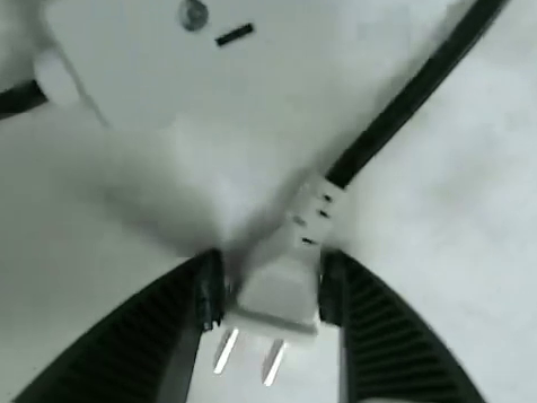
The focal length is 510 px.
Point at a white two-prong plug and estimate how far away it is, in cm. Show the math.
Location: (276, 298)
Endpoints: (241, 268), (318, 287)
Apparent span = √((318 - 241)² + (287 - 268)²) = 79 px
Physical span ≈ 1.9 cm
Distance from the camera = focal length × physical span / apparent span = 510 × 1.9 / 79 = 12.3 cm
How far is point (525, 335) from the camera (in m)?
0.130
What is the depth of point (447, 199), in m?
0.114
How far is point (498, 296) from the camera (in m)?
0.125
